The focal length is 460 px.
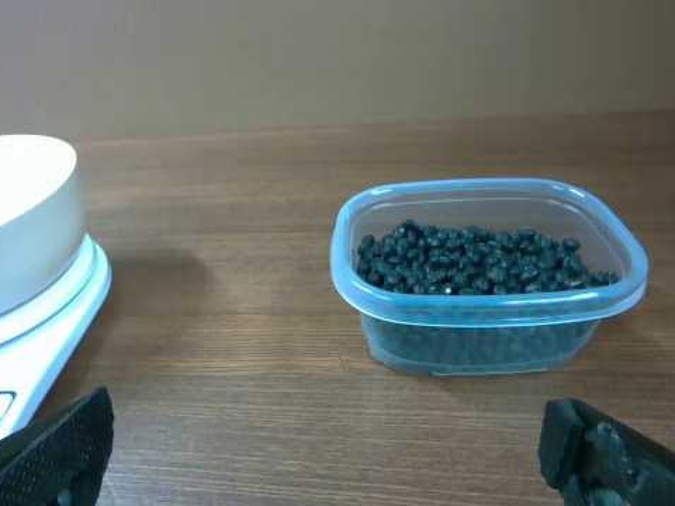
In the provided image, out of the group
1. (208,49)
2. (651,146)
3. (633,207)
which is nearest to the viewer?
(633,207)

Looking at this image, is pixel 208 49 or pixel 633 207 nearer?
pixel 633 207

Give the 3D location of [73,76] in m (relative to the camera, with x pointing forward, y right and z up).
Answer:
(0.552, -0.324, 0.217)

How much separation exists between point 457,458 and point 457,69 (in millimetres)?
449

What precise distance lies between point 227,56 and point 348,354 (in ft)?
1.341

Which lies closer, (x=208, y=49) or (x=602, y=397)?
(x=602, y=397)

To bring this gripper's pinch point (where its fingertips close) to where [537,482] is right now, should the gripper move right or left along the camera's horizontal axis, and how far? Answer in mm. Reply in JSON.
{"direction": "right", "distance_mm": 97}

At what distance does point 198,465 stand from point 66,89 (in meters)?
0.527

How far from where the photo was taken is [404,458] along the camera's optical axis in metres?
0.230

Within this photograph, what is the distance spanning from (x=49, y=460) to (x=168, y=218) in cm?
37.8

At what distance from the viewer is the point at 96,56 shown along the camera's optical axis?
0.538 meters

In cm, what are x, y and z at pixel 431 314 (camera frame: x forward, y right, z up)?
(21.4, 4.4, -2.9)

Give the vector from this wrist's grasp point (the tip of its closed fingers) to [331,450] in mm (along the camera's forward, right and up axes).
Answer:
(142, -2, -68)

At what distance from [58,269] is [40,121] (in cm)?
40.7

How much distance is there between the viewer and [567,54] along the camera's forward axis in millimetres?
519

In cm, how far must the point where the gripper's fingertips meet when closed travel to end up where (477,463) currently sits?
16.5

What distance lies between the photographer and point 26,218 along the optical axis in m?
0.249

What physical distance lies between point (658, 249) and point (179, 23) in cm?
52.5

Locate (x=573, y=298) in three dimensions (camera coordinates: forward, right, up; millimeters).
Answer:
(209, 108, -21)

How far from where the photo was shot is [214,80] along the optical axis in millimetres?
551

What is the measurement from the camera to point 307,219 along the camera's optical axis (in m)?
0.411

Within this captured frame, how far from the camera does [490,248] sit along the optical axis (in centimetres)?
28.2

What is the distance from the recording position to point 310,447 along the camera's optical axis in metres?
0.238

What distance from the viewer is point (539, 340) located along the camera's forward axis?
23.8cm

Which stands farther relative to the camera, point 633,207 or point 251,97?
point 251,97

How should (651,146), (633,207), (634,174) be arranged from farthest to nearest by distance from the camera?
1. (651,146)
2. (634,174)
3. (633,207)

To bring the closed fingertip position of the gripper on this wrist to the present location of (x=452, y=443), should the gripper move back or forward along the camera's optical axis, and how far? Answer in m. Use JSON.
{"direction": "forward", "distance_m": 0.141}
